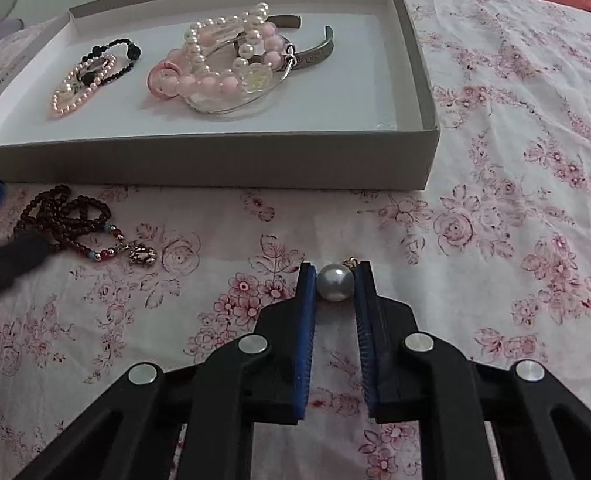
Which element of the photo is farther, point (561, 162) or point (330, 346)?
point (561, 162)

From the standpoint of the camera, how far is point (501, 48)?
20.3 cm

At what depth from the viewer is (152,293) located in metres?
0.14

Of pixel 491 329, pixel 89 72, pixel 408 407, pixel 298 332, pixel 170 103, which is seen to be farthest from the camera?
pixel 89 72

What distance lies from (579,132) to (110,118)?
0.29 metres

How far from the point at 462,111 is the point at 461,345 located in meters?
0.13

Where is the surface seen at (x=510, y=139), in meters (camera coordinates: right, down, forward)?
(0.111, -0.049, 0.158)

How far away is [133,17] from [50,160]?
0.20m

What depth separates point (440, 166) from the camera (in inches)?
6.06

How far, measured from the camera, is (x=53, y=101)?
20.8 cm

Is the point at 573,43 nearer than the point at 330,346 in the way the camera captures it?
No

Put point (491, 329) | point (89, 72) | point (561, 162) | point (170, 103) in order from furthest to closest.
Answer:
point (89, 72), point (170, 103), point (561, 162), point (491, 329)

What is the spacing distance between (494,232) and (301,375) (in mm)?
103

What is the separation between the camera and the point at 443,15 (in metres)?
0.23

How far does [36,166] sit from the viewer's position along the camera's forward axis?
0.16m

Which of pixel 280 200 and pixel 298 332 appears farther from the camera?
pixel 280 200

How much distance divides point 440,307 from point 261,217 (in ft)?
0.26

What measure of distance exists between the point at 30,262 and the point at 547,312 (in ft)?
0.68

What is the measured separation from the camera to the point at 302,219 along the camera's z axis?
0.483ft

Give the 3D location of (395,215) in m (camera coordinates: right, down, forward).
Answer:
(0.040, -0.010, 0.143)

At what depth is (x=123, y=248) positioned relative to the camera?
0.482 feet

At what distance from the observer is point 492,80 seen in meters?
0.18

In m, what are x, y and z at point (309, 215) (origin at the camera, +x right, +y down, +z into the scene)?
(0.006, -0.010, 0.148)
